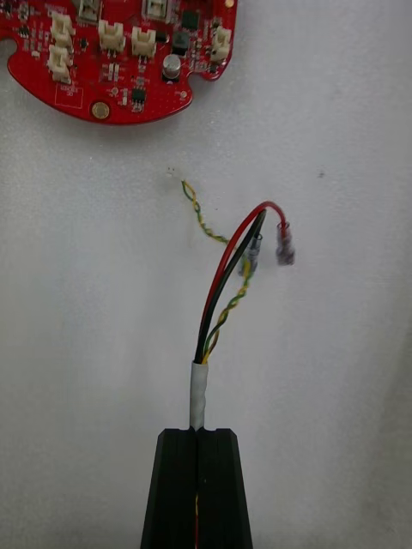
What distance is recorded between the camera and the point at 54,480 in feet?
0.556

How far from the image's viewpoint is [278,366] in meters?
0.173

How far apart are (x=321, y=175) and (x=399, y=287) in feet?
0.239

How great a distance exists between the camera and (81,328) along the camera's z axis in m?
0.155

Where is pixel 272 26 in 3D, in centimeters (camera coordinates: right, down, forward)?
(3.0, -10.2, 13.7)

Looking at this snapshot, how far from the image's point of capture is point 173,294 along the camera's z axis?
0.516 ft

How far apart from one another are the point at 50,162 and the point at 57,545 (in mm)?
194

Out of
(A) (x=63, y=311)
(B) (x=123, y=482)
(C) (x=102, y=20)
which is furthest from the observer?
(B) (x=123, y=482)

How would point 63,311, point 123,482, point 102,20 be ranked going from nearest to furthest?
point 102,20 → point 63,311 → point 123,482

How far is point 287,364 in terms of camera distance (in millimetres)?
173

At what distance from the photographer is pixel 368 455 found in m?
0.194

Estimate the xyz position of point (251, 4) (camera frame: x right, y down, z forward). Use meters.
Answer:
(0.021, -0.109, 0.135)

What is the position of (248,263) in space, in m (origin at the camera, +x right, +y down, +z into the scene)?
(0.023, -0.005, 0.158)

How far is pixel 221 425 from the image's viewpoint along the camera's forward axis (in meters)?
0.176

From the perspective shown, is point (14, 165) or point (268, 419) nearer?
point (14, 165)

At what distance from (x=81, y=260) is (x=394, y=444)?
20.0 centimetres

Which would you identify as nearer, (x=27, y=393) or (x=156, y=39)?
(x=156, y=39)

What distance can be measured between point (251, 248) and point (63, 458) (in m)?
0.139

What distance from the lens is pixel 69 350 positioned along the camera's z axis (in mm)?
157

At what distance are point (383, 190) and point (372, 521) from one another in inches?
7.68

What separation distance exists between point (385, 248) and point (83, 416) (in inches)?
6.70

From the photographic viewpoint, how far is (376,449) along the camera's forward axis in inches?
7.62

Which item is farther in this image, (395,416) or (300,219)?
(395,416)
